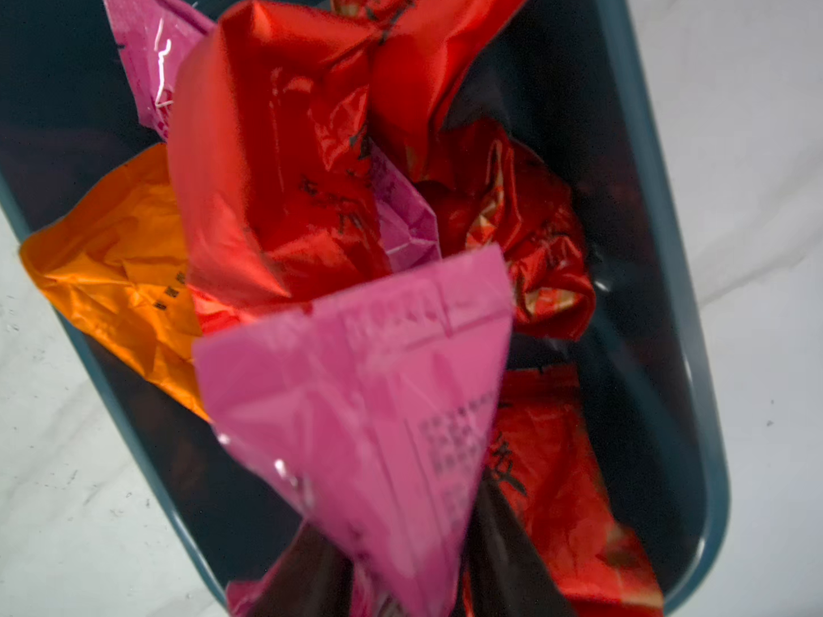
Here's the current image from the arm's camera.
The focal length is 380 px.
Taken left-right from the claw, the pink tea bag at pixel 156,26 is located 73 mm to the left.
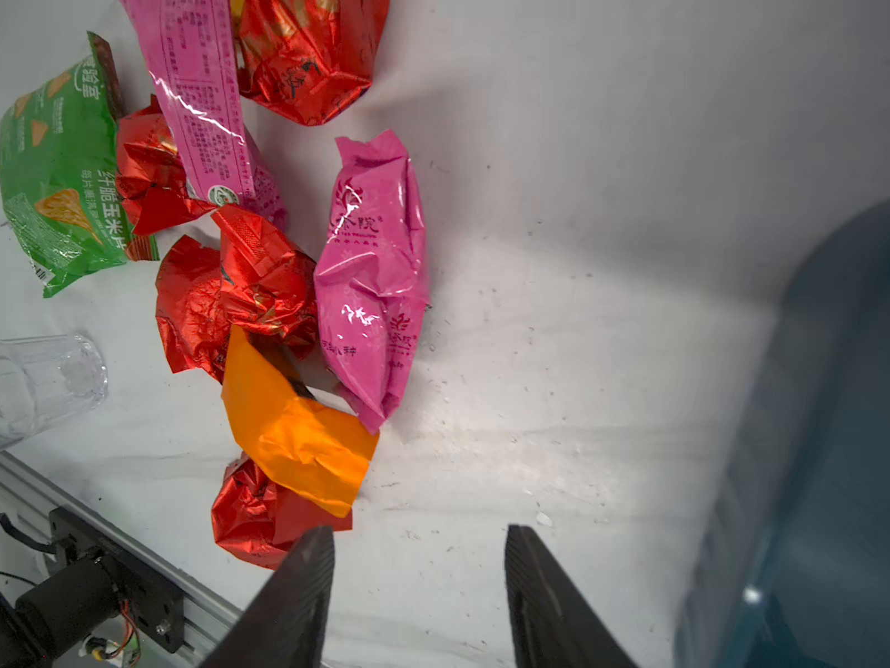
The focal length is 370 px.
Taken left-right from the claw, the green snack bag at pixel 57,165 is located 234 mm to the left.
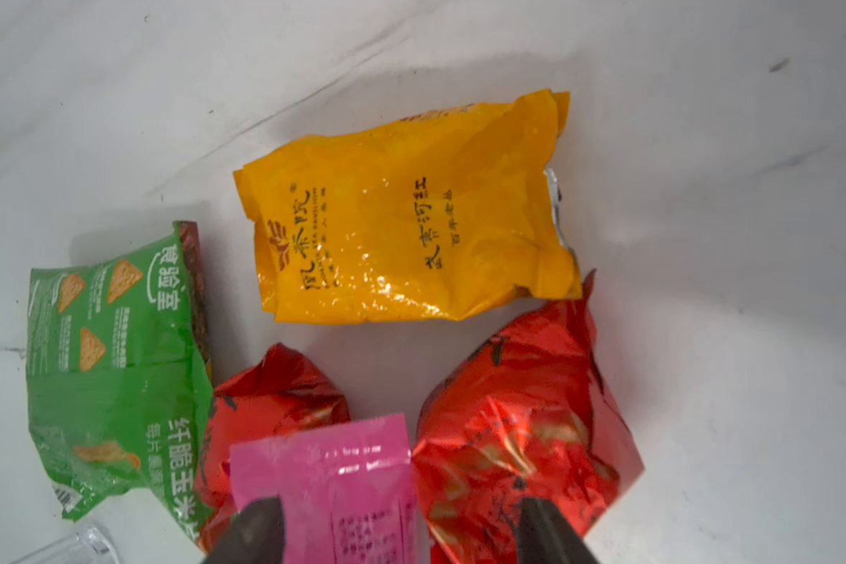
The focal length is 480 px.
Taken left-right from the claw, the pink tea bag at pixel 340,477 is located 17 mm to the left.
